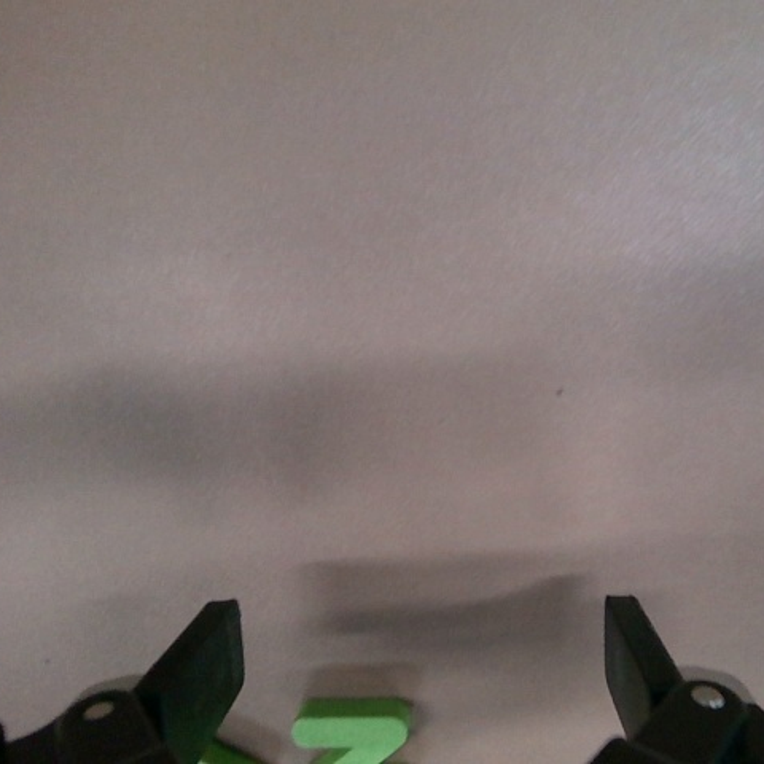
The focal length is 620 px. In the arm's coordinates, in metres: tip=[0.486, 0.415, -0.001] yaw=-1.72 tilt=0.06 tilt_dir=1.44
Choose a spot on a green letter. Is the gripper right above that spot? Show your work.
Green letter: pixel (352, 728)
Where the gripper would land: (424, 604)
Error right in the picture ≈ -0.019 m
Error up in the picture ≈ -0.032 m
Picture right, in the arm's axes = (cos(yaw), sin(yaw)) = (cos(-1.72), sin(-1.72)) = (-0.149, -0.989)
Picture up, in the arm's axes = (-sin(yaw), cos(yaw)) = (0.989, -0.149)
Move = error right * picture right + error up * picture up = -0.019 * (-0.149, -0.989) + (-0.032) * (0.989, -0.149) = (-0.029, 0.024) m
Goal = tip + move = (0.486, 0.415) + (-0.029, 0.024) = (0.457, 0.439) m
Distance to move = sqrt((-0.029)^2 + 0.024^2) = 0.038 m
Lined up (within 0.02 m)? 0.038 >= 0.02, so no
